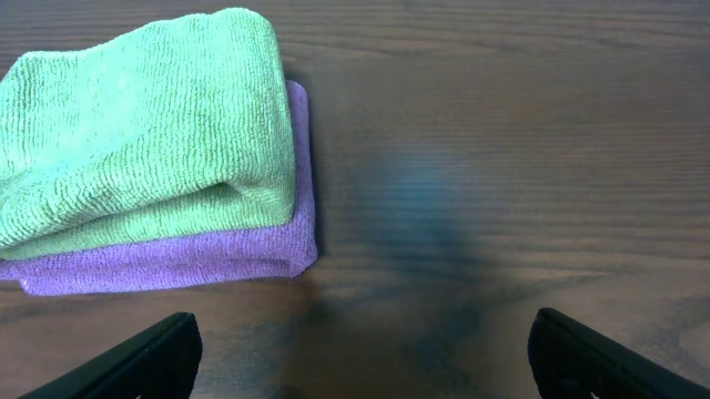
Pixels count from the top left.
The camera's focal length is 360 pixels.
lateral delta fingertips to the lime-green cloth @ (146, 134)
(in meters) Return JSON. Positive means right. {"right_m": -0.079}
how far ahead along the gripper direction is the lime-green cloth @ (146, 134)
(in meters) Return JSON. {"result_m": 0.062}
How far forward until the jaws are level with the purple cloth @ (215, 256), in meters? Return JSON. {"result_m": 0.069}
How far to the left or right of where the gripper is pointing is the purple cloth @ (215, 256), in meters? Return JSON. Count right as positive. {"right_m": -0.066}
